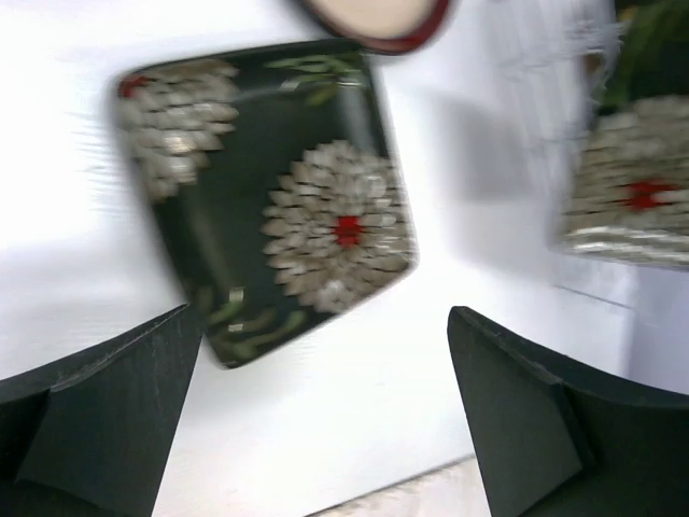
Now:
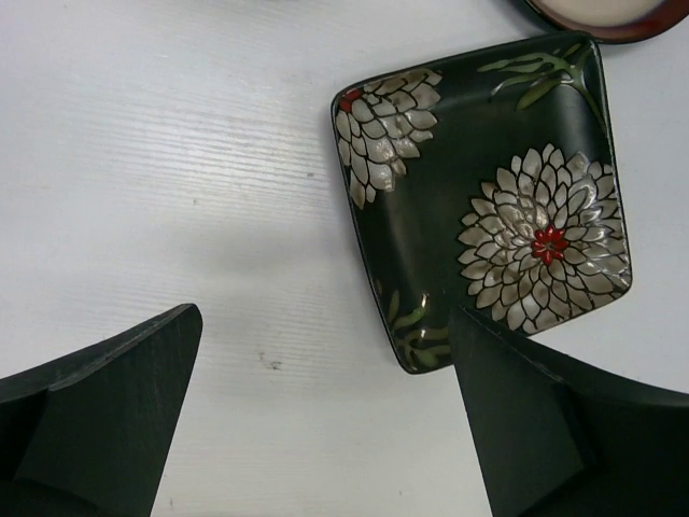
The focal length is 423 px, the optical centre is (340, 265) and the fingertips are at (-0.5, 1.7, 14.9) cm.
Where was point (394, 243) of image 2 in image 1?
[201, 237]
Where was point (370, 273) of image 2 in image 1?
[180, 270]
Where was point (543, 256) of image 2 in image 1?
[344, 242]
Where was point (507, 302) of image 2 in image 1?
[316, 286]
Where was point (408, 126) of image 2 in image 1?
[208, 117]
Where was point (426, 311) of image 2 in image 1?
[243, 304]
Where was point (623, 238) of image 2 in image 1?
[410, 222]
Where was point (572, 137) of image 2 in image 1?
[358, 134]
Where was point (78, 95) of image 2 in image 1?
out of view
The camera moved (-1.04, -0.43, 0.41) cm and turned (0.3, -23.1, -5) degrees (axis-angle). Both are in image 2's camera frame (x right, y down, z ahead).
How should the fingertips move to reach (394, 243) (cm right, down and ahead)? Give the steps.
In image 1: (201, 237)
Lens distortion: small, but the parallax is too slight for a reliable depth
Depth ≈ 27.7 cm
Right of the camera = (x - centre x) * depth / focal length = (394 - 340) * 27.7 / 423 = 3.5 cm
Down from the camera = (y - centre y) * depth / focal length = (243 - 265) * 27.7 / 423 = -1.4 cm
From the fingertips = (right, down, depth) - fingertips = (3.5, -1.4, 27.7) - (-0.5, 1.7, 14.9) = (4.0, -3.1, 12.8) cm
Between the fingers? no
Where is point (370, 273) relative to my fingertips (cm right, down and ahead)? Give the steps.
In image 1: (180, 270)
Lens distortion: small, but the parallax is too slight for a reliable depth
Depth ≈ 26.7 cm
Right of the camera = (x - centre x) * depth / focal length = (370 - 340) * 26.7 / 423 = 1.9 cm
Down from the camera = (y - centre y) * depth / focal length = (273 - 265) * 26.7 / 423 = 0.5 cm
From the fingertips = (right, down, depth) - fingertips = (1.9, 0.5, 26.7) - (-0.5, 1.7, 14.9) = (2.4, -1.2, 11.8) cm
Between the fingers? no
